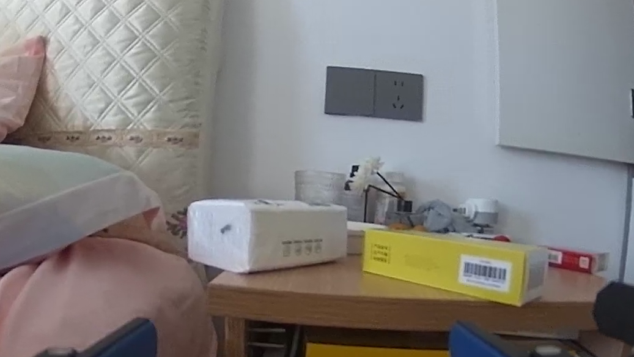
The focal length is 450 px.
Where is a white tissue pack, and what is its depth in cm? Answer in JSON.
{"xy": [267, 236], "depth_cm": 37.3}
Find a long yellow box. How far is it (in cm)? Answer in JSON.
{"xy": [453, 263], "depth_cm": 34.1}
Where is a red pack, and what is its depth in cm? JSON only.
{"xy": [579, 260], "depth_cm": 45.2}
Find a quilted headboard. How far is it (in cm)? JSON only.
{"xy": [117, 55], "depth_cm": 62.0}
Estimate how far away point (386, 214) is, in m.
0.704
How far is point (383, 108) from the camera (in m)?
0.756
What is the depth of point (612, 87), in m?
0.716
